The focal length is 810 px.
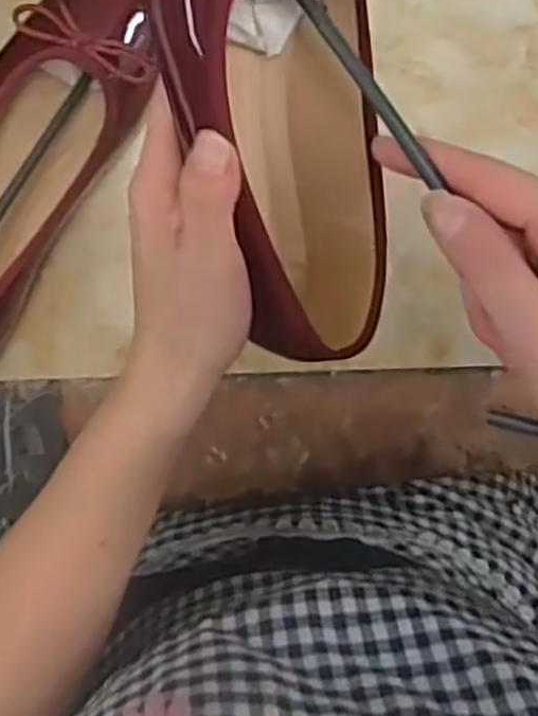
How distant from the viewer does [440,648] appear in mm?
329

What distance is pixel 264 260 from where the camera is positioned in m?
0.31

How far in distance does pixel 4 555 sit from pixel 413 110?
30.1 centimetres

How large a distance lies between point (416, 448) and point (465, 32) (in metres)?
0.23

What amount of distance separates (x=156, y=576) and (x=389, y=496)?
5.98 inches

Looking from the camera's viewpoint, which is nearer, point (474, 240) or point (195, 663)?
point (474, 240)

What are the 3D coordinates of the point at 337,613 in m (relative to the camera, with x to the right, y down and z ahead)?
(0.027, 0.100, 0.345)

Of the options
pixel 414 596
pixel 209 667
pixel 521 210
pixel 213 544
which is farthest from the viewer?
pixel 213 544

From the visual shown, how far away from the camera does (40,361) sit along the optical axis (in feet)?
1.43

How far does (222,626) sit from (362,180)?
191mm

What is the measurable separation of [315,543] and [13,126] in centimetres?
27.2

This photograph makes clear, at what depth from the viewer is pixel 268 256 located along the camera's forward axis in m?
0.31

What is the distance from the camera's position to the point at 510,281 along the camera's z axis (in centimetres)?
25.8

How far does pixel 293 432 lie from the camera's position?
460 mm

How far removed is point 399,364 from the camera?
0.46 metres

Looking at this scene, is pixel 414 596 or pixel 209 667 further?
pixel 414 596

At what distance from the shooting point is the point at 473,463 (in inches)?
18.60

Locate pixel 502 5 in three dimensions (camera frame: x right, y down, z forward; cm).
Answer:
(12.9, -19.5, 42.6)

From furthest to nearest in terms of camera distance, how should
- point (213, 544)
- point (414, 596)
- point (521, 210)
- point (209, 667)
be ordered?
point (213, 544) > point (414, 596) > point (209, 667) > point (521, 210)

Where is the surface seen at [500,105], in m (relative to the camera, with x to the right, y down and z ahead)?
(0.128, -0.140, 0.436)

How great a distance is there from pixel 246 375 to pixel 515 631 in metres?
0.18

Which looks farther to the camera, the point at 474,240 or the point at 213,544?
the point at 213,544

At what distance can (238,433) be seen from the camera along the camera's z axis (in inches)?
18.00
